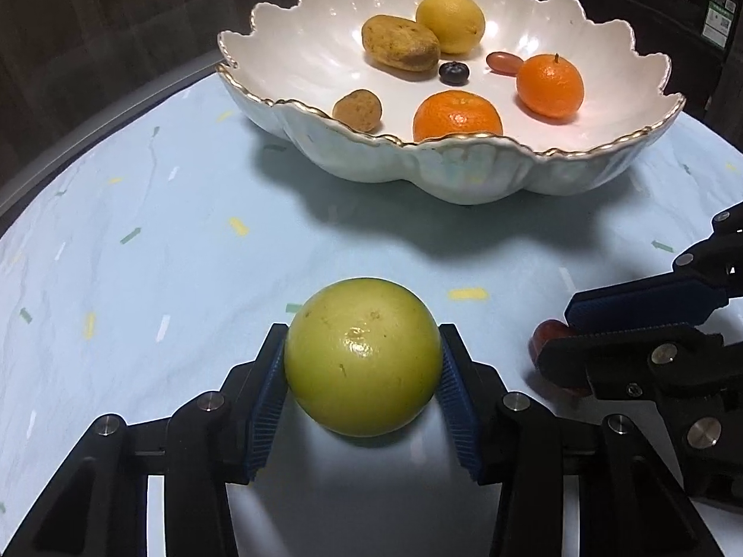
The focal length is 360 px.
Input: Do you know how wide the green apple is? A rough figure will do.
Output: Probably around 4 centimeters.
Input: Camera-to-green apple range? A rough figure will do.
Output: Close to 9 centimeters.
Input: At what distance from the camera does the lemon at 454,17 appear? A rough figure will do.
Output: It's about 23 centimeters away.
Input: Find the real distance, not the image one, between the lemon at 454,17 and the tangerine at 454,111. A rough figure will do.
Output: I get 14 centimeters.
